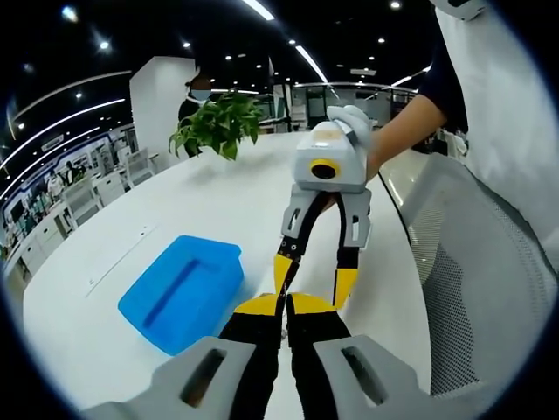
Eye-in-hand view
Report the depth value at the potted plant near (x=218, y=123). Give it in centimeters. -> 56.3
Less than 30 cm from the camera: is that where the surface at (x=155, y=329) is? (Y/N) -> Y.
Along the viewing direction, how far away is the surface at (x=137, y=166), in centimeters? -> 204.9
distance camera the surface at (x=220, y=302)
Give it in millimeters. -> 196
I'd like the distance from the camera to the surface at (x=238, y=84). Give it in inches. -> 174.2
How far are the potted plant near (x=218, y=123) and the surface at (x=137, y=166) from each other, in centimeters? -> 247.1
